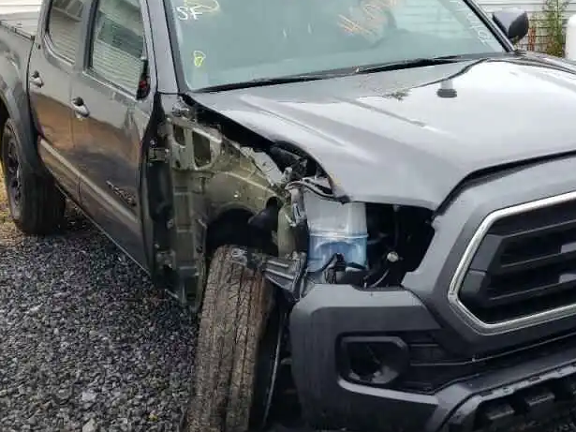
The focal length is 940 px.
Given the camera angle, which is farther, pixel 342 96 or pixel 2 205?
pixel 2 205

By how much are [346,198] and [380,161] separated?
171 millimetres

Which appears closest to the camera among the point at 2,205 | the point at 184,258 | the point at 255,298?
the point at 255,298

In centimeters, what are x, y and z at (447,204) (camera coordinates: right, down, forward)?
(43, -3, 253)

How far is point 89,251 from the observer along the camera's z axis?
5898mm

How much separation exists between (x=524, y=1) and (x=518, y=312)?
10.8 metres

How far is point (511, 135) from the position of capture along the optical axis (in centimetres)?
277

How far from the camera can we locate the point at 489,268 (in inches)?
97.1

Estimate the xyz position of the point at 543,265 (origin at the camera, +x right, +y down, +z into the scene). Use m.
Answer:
(0.70, 0.14, 2.55)

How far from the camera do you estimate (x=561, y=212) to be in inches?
101

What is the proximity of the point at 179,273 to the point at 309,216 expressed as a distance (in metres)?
1.09

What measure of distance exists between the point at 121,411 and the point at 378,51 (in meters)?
1.78

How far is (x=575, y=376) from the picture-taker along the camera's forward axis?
2616mm

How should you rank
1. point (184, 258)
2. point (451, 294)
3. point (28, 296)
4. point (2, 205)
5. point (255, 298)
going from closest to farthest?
point (451, 294)
point (255, 298)
point (184, 258)
point (28, 296)
point (2, 205)

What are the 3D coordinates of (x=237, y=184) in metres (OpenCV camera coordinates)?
(-0.16, -0.10, 3.06)

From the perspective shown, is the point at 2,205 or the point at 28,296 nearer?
the point at 28,296

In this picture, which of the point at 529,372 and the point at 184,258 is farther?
the point at 184,258

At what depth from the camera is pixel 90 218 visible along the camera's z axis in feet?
15.9

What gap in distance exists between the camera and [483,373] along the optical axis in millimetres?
2549

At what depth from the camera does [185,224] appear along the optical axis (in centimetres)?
351

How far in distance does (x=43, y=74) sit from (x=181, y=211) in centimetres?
203

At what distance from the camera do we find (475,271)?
246cm

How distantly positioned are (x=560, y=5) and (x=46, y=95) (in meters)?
9.15
